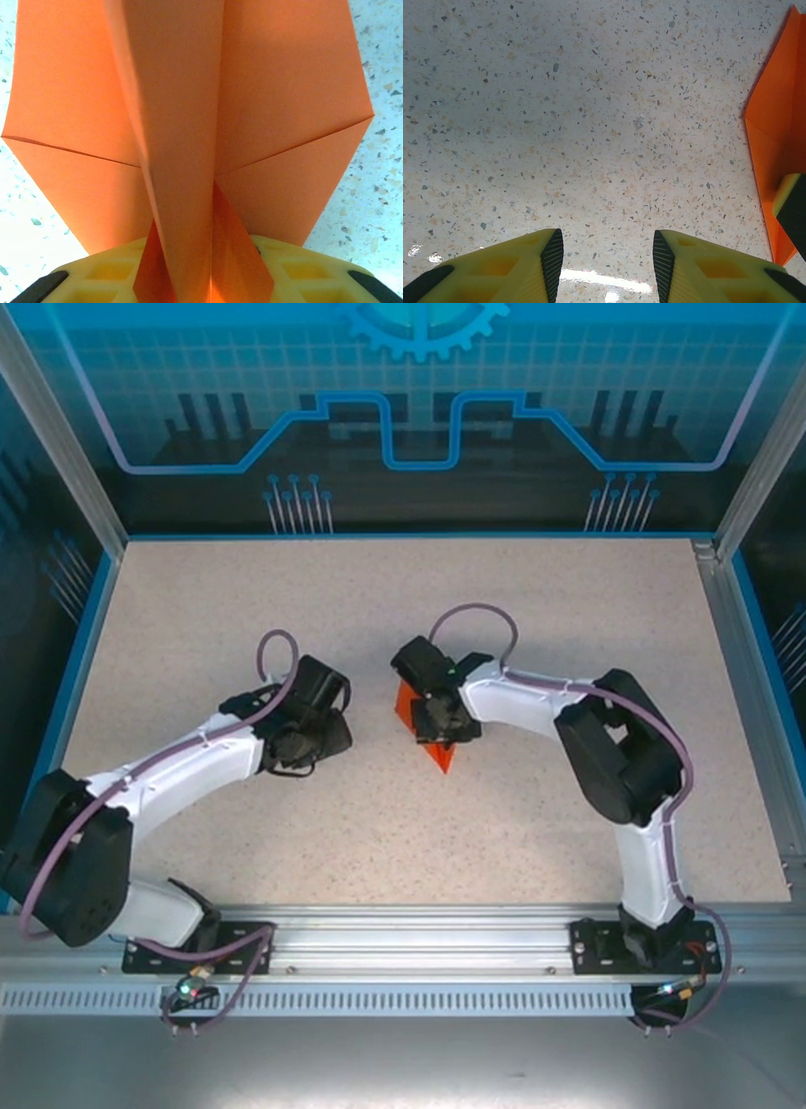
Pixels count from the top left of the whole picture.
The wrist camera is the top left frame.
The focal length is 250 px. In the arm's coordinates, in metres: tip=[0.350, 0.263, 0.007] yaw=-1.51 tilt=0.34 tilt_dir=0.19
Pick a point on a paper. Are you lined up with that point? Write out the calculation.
Paper: at (290, 127)
Spot straight below the gripper: (205, 245)
Error right in the picture: about 0.029 m
Error up in the picture: about 0.044 m
Picture right, in the arm's axes = (cos(yaw), sin(yaw)) = (cos(-1.51), sin(-1.51)) = (0.061, -0.998)
Picture up, in the arm's axes = (-sin(yaw), cos(yaw)) = (0.998, 0.061)
Move = error right * picture right + error up * picture up = 0.029 * (0.061, -0.998) + 0.044 * (0.998, 0.061) = (0.046, -0.026) m
Goal = tip + move = (0.350, 0.263) + (0.046, -0.026) = (0.396, 0.237) m
Length of the move = sqrt(0.046^2 + (-0.026)^2) = 0.053 m
Lined up (within 0.02 m)? 0.053 >= 0.02, so no
